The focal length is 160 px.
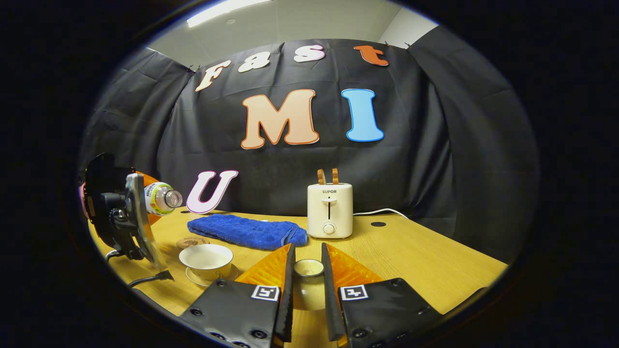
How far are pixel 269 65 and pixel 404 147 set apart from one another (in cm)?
97.2

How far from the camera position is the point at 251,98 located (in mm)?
701

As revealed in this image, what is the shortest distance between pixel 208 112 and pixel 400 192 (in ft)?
4.190

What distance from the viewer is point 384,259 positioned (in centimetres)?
26.4

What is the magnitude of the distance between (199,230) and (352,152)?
2.347 feet

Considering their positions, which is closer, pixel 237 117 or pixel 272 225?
pixel 272 225

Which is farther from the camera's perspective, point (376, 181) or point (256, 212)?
point (256, 212)

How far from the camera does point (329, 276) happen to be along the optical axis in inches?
3.15

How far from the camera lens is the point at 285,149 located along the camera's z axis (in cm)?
72.8

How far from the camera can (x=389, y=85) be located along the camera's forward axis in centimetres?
62.7

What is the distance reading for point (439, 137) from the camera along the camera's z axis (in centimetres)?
58.1

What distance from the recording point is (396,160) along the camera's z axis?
64.9cm

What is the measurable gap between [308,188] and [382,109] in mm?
592

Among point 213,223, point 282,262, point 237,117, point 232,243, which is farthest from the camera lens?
point 237,117

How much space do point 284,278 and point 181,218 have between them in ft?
2.517

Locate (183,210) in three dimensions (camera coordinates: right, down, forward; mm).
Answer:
(-761, 219, 675)

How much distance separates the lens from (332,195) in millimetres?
412

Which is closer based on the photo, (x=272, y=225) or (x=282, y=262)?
(x=282, y=262)

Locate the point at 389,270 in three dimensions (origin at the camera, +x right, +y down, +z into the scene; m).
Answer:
(0.147, 0.197, 0.214)

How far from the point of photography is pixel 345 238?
1.363ft

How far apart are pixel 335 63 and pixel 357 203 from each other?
0.904 meters

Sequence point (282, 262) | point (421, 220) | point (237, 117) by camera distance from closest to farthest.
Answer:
point (282, 262), point (421, 220), point (237, 117)

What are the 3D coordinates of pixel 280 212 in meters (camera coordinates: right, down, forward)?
(-0.156, 0.202, 0.772)
